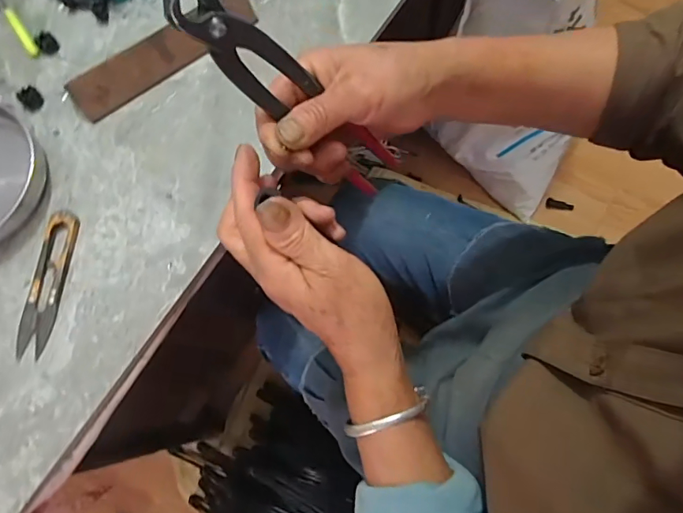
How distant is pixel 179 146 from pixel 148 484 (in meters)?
0.935

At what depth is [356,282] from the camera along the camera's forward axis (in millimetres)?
265

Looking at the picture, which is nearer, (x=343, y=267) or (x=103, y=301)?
(x=343, y=267)

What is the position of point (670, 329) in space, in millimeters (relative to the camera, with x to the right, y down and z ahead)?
(167, 37, 235)

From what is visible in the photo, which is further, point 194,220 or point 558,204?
point 558,204

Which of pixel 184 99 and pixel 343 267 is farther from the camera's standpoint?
pixel 184 99

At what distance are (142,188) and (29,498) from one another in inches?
9.75

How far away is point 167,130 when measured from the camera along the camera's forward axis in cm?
41.3

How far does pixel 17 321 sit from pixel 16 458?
103mm

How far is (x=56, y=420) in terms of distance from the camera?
0.345 m

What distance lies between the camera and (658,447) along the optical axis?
0.714 feet

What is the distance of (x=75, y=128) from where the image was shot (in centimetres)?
41.9

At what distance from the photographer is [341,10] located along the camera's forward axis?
0.450 meters

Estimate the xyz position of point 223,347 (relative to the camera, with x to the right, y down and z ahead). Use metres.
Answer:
(-0.283, 0.219, 1.109)

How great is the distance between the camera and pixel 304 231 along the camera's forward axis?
263 mm

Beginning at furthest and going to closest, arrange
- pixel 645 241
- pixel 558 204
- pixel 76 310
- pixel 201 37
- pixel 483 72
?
pixel 558 204
pixel 76 310
pixel 483 72
pixel 645 241
pixel 201 37

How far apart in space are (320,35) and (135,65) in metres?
0.173

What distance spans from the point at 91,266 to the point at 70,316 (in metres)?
0.042

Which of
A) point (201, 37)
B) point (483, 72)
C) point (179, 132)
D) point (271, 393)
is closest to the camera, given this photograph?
point (201, 37)

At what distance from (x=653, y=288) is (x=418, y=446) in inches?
6.45

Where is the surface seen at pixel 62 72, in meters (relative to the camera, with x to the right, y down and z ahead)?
(-0.263, -0.174, 0.436)

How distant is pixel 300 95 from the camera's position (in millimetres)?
293

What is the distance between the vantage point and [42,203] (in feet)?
1.334
